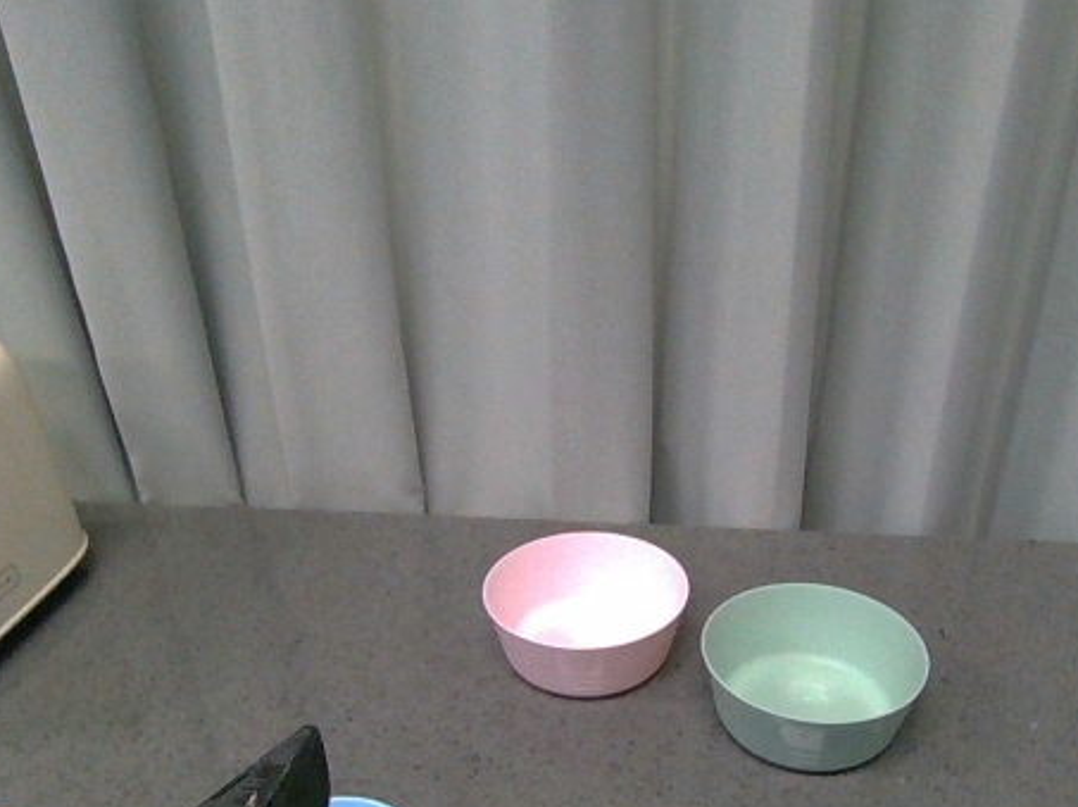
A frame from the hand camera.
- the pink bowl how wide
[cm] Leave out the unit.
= 11.2
